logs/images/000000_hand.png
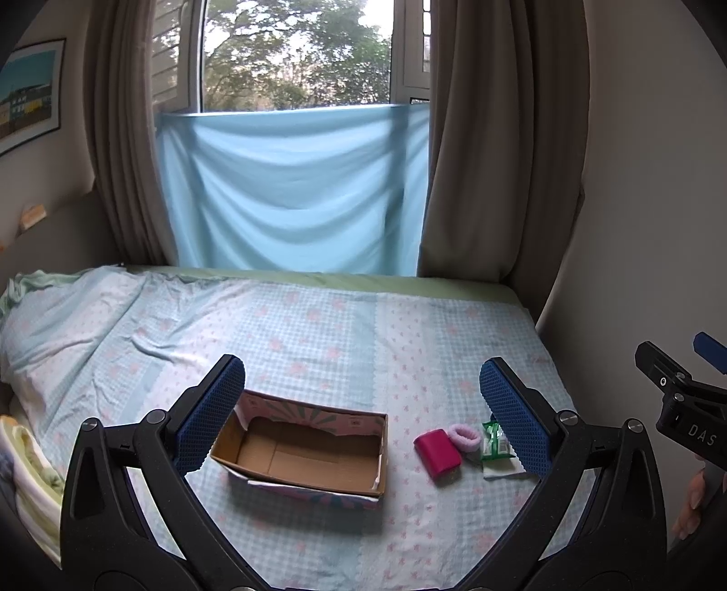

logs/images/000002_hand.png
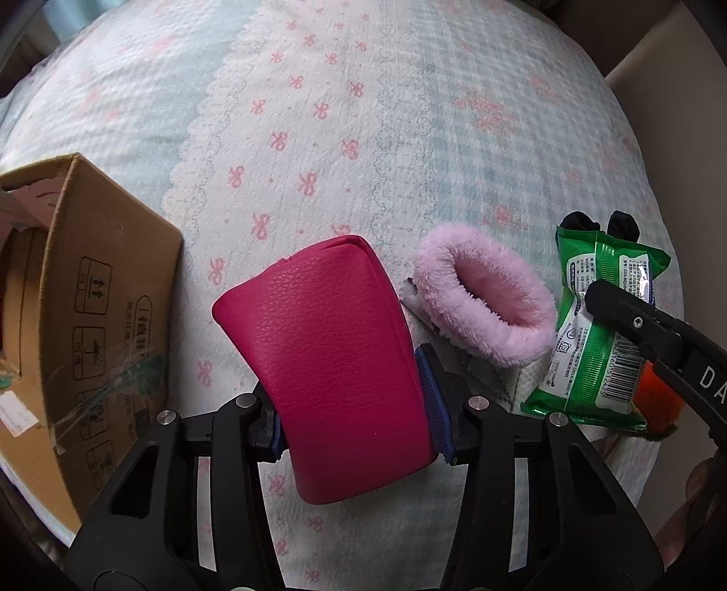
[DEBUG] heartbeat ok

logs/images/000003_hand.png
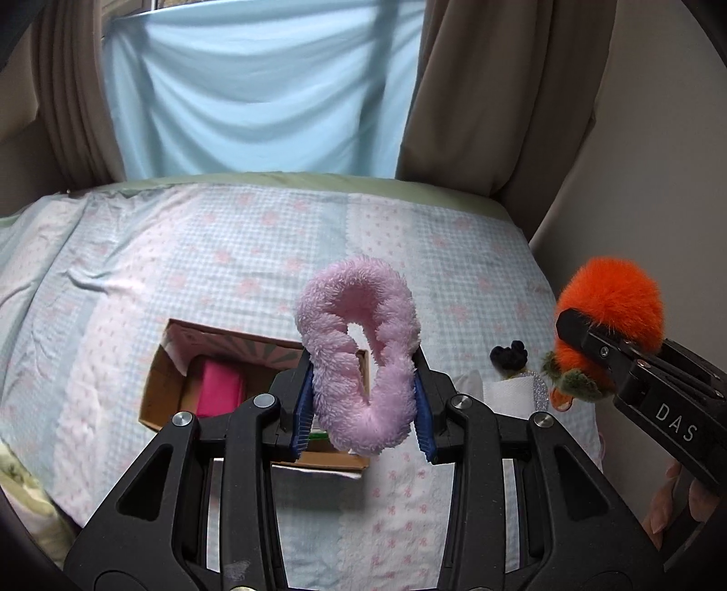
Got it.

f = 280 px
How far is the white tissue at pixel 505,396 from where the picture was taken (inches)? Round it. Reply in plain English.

About 17 in from the camera.

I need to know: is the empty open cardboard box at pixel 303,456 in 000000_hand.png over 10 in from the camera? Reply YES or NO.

YES

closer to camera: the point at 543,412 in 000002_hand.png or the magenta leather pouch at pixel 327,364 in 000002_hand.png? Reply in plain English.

The closer one is the magenta leather pouch at pixel 327,364 in 000002_hand.png.

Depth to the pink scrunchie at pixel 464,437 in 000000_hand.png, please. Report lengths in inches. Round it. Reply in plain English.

It's about 19 in away.

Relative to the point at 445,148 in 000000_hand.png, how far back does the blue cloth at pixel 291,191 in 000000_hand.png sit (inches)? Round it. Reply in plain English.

My estimate is 13 in.

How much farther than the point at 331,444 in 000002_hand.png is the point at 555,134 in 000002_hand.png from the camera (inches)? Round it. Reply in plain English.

5 in behind.

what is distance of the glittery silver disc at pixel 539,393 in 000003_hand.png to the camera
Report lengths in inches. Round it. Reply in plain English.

The glittery silver disc at pixel 539,393 in 000003_hand.png sits about 17 in away.

